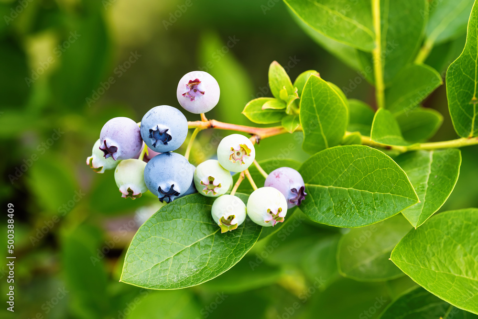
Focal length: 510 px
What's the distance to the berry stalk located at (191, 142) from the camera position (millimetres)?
The camera is 158 mm from the berry stalk located at (191, 142).

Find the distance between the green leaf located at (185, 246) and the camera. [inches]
Estimated at 6.1 in.

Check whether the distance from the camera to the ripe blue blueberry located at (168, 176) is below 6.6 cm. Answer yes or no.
No

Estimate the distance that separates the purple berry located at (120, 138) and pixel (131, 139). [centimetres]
I'd say 0.3 cm.

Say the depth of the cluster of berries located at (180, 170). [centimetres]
Somewhere near 15.0 cm.

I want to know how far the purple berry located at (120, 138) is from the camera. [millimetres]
The depth is 150 mm.

